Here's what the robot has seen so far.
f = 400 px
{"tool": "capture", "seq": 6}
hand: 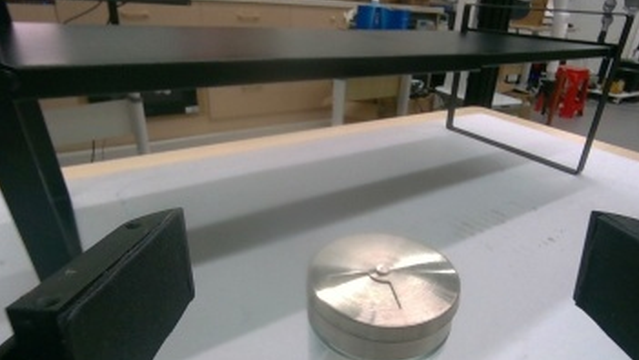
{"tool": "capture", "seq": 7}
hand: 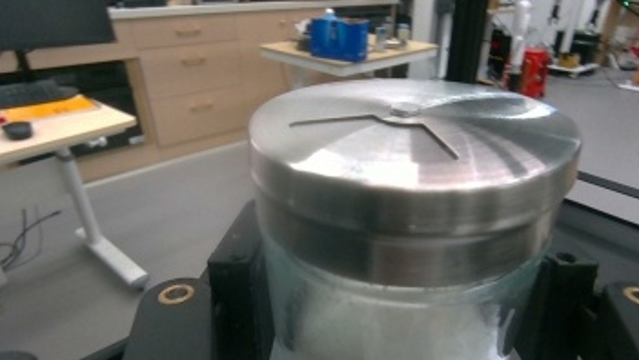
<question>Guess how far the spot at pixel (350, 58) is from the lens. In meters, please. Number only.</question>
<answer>1.68</answer>
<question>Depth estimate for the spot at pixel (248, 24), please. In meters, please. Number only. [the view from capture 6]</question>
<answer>2.44</answer>
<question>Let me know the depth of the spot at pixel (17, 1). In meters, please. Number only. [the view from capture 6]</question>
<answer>1.26</answer>
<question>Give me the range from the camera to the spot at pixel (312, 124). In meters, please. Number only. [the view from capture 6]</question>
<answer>2.89</answer>
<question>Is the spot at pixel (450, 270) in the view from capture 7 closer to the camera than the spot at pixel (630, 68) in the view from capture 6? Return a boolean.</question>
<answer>true</answer>
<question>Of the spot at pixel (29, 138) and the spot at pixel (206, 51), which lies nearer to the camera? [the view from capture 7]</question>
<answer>spot at pixel (29, 138)</answer>
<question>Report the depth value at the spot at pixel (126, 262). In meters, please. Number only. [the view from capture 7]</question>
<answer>1.51</answer>
